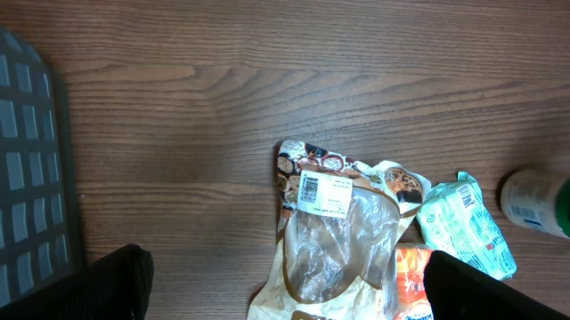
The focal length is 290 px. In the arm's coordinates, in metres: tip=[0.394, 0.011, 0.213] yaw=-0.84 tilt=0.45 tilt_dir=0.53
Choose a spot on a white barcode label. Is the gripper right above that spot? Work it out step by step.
White barcode label: at (325, 189)
Going straight down, the gripper lands at: (265, 189)
Offset right in the image ~ 0.054 m
Offset up in the image ~ 0.005 m
Image right, in the arm's axes = (cos(yaw), sin(yaw)) = (cos(-0.84), sin(-0.84)) = (0.667, -0.745)
Image up, in the arm's axes = (-sin(yaw), cos(yaw)) = (0.745, 0.667)
Move = offset right * image right + offset up * image up = 0.054 * (0.667, -0.745) + 0.005 * (0.745, 0.667) = (0.040, -0.037) m
New position = tip + move = (0.394, 0.011) + (0.040, -0.037) = (0.434, -0.026) m
Distance to move = sqrt(0.040**2 + (-0.037)**2) = 0.054 m
Lined up (within 0.02 m)? 0.054 >= 0.02, so no
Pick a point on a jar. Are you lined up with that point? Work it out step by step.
Jar: at (535, 192)
Going straight down, the gripper lands at: (265, 189)
Offset right in the image ~ 0.274 m
Offset up in the image ~ 0.000 m
Image right, in the arm's axes = (cos(yaw), sin(yaw)) = (cos(-0.84), sin(-0.84)) = (0.667, -0.745)
Image up, in the arm's axes = (-sin(yaw), cos(yaw)) = (0.745, 0.667)
Move = offset right * image right + offset up * image up = 0.274 * (0.667, -0.745) + 0.000 * (0.745, 0.667) = (0.183, -0.204) m
New position = tip + move = (0.394, 0.011) + (0.183, -0.204) = (0.577, -0.193) m
Distance to move = sqrt(0.183**2 + (-0.204)**2) = 0.274 m
Lined up (within 0.02 m)? 0.274 >= 0.02, so no
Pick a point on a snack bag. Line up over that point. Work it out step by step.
Snack bag: at (349, 201)
Going straight down, the gripper lands at: (265, 189)
Offset right in the image ~ 0.077 m
Offset up in the image ~ -0.006 m
Image right, in the arm's axes = (cos(yaw), sin(yaw)) = (cos(-0.84), sin(-0.84)) = (0.667, -0.745)
Image up, in the arm's axes = (-sin(yaw), cos(yaw)) = (0.745, 0.667)
Move = offset right * image right + offset up * image up = 0.077 * (0.667, -0.745) + (-0.006) * (0.745, 0.667) = (0.047, -0.061) m
New position = tip + move = (0.394, 0.011) + (0.047, -0.061) = (0.441, -0.050) m
Distance to move = sqrt(0.047**2 + (-0.061)**2) = 0.077 m
Lined up before the move (within 0.02 m)? 0.077 >= 0.02, so no
